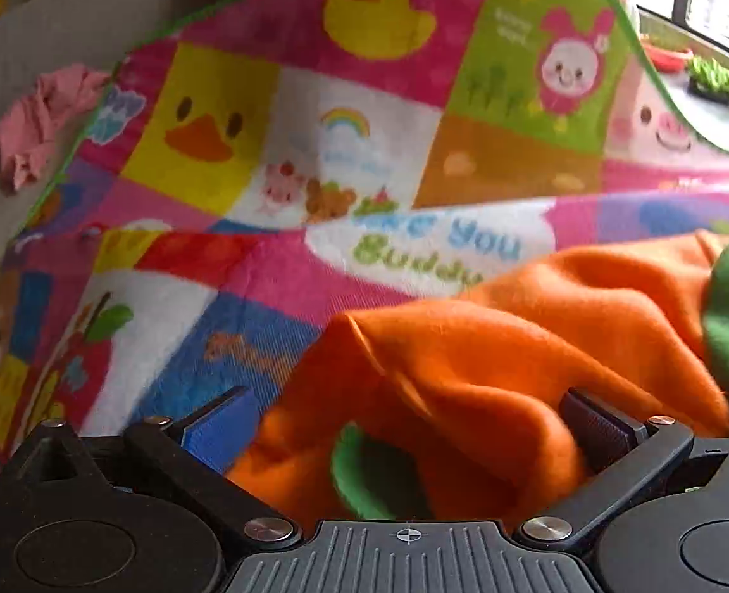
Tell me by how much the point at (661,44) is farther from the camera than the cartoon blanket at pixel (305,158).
1410 mm

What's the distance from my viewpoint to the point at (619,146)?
457 mm

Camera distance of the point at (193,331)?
238 mm

